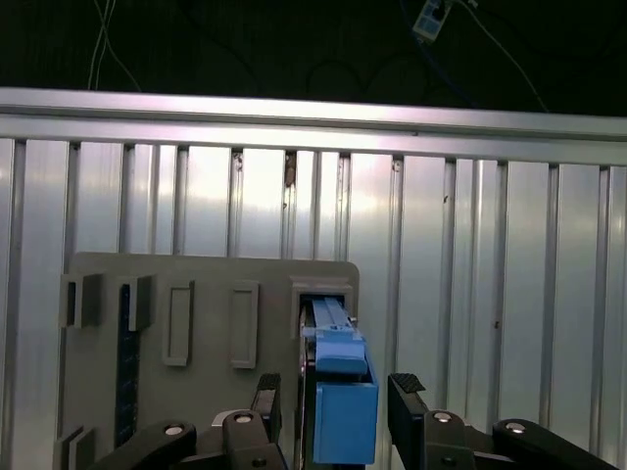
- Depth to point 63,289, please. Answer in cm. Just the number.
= 25.4
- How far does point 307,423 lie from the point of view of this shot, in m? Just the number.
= 0.135
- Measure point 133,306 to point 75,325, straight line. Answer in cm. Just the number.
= 4.0
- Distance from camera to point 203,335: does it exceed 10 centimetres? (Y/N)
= Y.
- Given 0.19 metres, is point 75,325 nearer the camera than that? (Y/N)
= N.
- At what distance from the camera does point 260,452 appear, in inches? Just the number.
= 3.7
